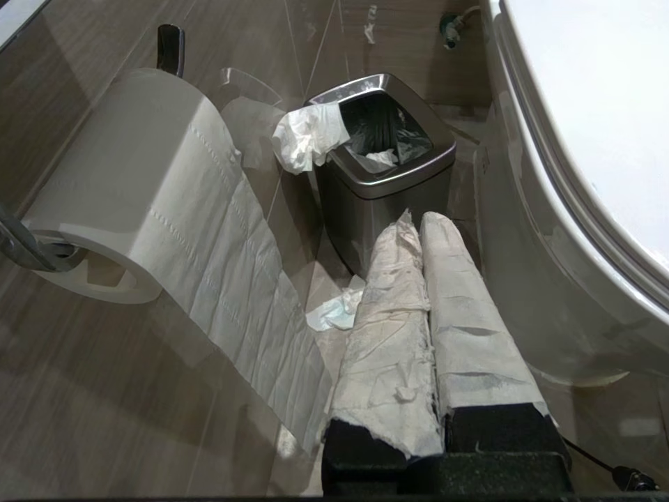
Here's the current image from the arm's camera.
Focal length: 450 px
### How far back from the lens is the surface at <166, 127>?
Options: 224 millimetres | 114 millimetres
224 millimetres

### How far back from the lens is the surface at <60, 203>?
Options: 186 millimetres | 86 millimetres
186 millimetres

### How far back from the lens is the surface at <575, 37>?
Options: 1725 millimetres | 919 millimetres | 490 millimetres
490 millimetres

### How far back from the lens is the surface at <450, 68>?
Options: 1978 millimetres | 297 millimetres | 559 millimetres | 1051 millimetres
1051 millimetres

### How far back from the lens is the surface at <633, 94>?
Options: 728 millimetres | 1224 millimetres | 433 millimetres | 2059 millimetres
433 millimetres

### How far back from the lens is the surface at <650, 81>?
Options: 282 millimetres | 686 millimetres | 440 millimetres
440 millimetres

